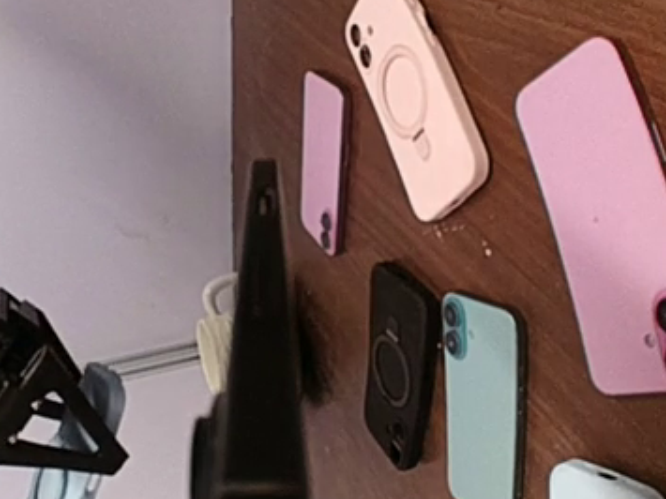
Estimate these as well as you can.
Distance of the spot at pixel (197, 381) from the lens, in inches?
Close to 38.3in.
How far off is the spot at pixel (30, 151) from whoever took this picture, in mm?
I'd estimate 725mm.
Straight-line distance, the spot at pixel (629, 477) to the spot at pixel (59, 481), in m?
My estimate is 0.302m.
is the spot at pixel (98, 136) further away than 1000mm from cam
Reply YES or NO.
NO
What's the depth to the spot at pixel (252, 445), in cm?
About 6.8cm.
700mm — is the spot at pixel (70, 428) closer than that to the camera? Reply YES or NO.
YES
